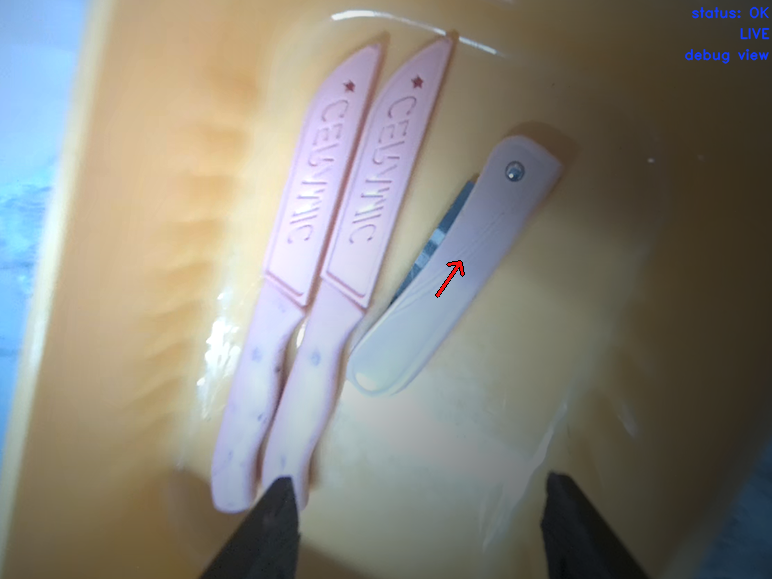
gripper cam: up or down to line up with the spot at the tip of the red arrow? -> Up.
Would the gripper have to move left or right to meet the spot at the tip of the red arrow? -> Right.
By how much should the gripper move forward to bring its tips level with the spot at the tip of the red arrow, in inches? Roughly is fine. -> 3 inches.
